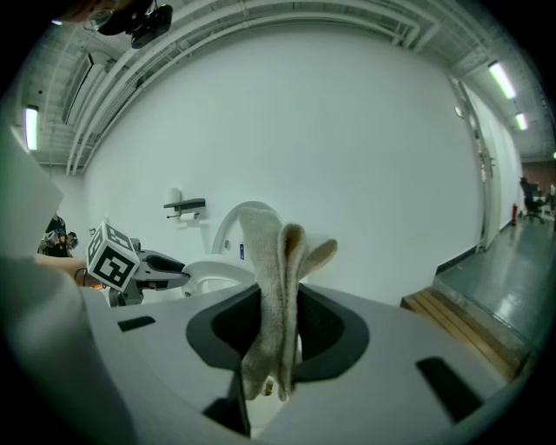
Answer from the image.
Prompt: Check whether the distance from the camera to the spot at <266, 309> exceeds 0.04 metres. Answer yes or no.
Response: Yes

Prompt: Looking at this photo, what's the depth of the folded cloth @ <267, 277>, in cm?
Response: Estimated at 9.0 centimetres.

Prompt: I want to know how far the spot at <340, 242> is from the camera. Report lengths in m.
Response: The depth is 0.695 metres.

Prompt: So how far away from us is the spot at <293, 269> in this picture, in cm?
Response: About 9.1 centimetres.

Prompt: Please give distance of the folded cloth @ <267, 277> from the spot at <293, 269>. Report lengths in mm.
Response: I get 20 millimetres.

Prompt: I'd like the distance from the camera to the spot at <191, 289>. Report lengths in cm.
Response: Its depth is about 25.1 centimetres.

